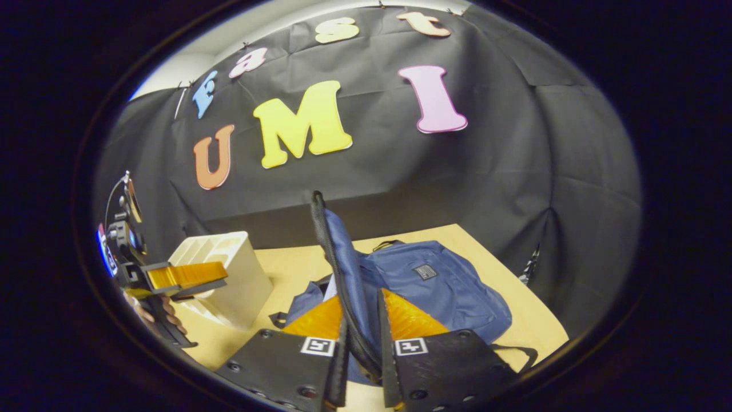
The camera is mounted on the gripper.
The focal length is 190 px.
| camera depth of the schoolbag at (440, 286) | 9.8 in |
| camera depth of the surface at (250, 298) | 12.1 in |
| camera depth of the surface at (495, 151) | 18.5 in |
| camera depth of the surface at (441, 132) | 18.8 in |
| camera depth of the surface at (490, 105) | 16.4 in |
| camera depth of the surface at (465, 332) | 2.4 in |
